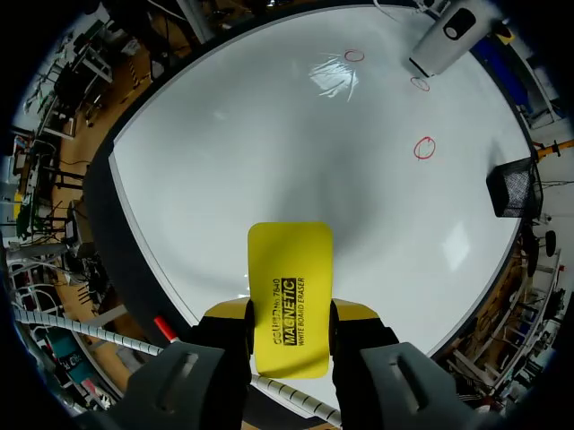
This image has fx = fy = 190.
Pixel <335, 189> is 0 mm above the table.
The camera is 182 mm above the table.
